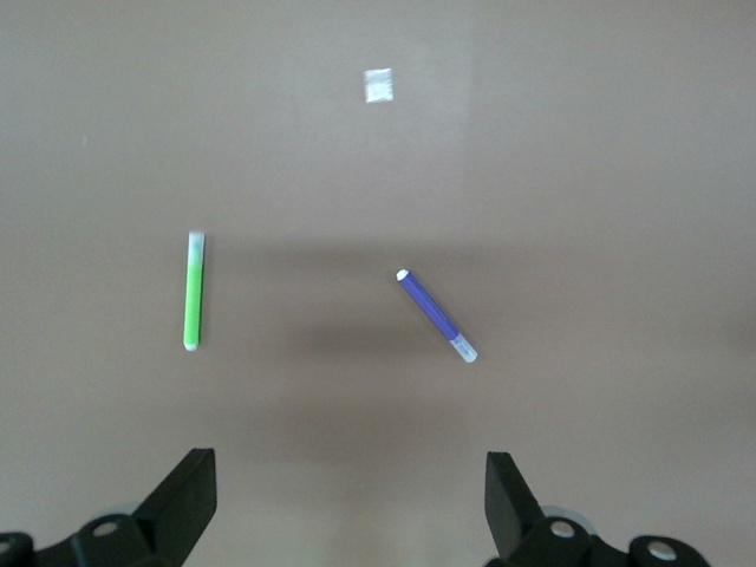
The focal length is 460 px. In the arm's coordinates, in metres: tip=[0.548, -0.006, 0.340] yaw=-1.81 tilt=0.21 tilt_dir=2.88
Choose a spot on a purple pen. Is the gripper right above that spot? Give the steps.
Purple pen: at (405, 278)
Spot straight below the gripper: (372, 253)
Error right in the image ≈ 0.035 m
Error up in the image ≈ -0.026 m
Image right, in the arm's axes = (cos(yaw), sin(yaw)) = (cos(-1.81), sin(-1.81)) = (-0.237, -0.972)
Image up, in the arm's axes = (-sin(yaw), cos(yaw)) = (0.972, -0.237)
Move = error right × image right + error up × image up = 0.035 × (-0.237, -0.972) + (-0.026) × (0.972, -0.237) = (-0.034, -0.028) m
Goal = tip + move = (0.548, -0.006) + (-0.034, -0.028) = (0.514, -0.034) m
Distance to move = √((-0.034)² + (-0.028)²) = 0.044 m
Lined up (within 0.02 m)? 0.044 ≥ 0.02, so no
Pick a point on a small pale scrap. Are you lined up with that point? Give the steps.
Small pale scrap: at (379, 83)
Spot straight below the gripper: (372, 253)
Error right in the image ≈ 0.011 m
Error up in the image ≈ 0.170 m
Image right, in the arm's axes = (cos(yaw), sin(yaw)) = (cos(-1.81), sin(-1.81)) = (-0.237, -0.972)
Image up, in the arm's axes = (-sin(yaw), cos(yaw)) = (0.972, -0.237)
Move = error right × image right + error up × image up = 0.011 × (-0.237, -0.972) + 0.170 × (0.972, -0.237) = (0.163, -0.051) m
Goal = tip + move = (0.548, -0.006) + (0.163, -0.051) = (0.711, -0.057) m
Distance to move = √(0.163² + (-0.051)²) = 0.171 m
Lined up (within 0.02 m)? 0.171 ≥ 0.02, so no
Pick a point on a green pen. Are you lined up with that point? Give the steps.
Green pen: at (193, 312)
Spot straight below the gripper: (372, 253)
Error right in the image ≈ -0.200 m
Error up in the image ≈ -0.060 m
Image right, in the arm's axes = (cos(yaw), sin(yaw)) = (cos(-1.81), sin(-1.81)) = (-0.237, -0.972)
Image up, in the arm's axes = (-sin(yaw), cos(yaw)) = (0.972, -0.237)
Move = error right × image right + error up × image up = -0.200 × (-0.237, -0.972) + (-0.060) × (0.972, -0.237) = (-0.011, 0.209) m
Goal = tip + move = (0.548, -0.006) + (-0.011, 0.209) = (0.537, 0.203) m
Distance to move = √((-0.011)² + 0.209²) = 0.209 m
Lined up (within 0.02 m)? 0.209 ≥ 0.02, so no
